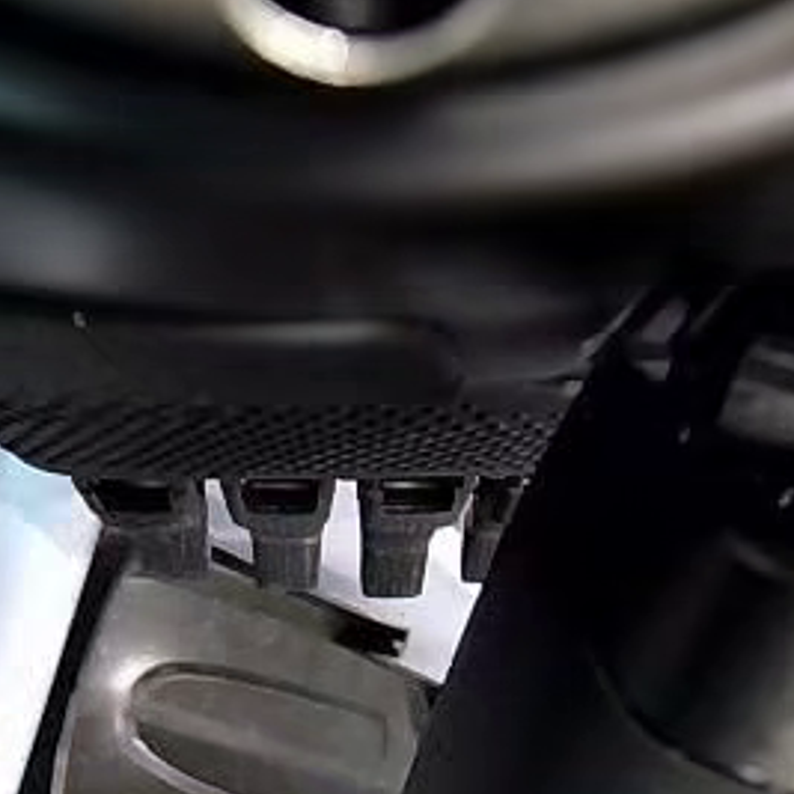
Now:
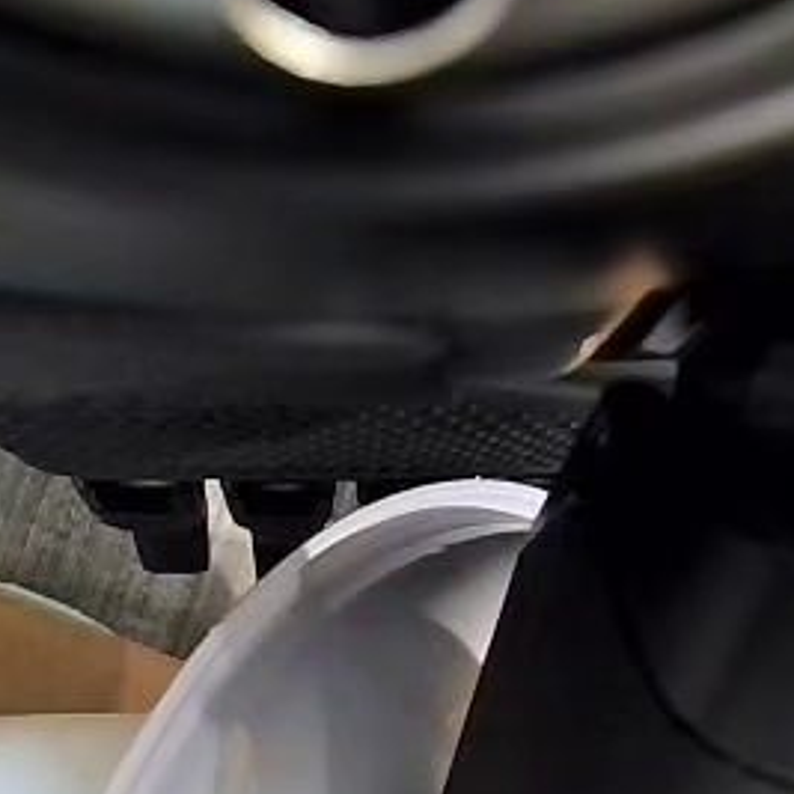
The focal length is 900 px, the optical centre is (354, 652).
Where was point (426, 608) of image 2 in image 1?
hidden
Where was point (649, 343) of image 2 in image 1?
on the gripper
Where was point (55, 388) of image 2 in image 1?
on the gripper
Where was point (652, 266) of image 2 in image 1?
on the gripper
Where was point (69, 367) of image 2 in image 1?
on the gripper
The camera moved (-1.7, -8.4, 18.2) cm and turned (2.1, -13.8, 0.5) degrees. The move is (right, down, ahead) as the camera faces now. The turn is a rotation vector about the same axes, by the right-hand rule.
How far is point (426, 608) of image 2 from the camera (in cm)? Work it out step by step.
Match in image 1: hidden, so can't triangulate
Depth ≈ 12.5 cm
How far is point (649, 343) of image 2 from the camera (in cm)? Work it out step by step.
Match in image 1: it moves with the camera, so can't triangulate
Depth ≈ 5.9 cm
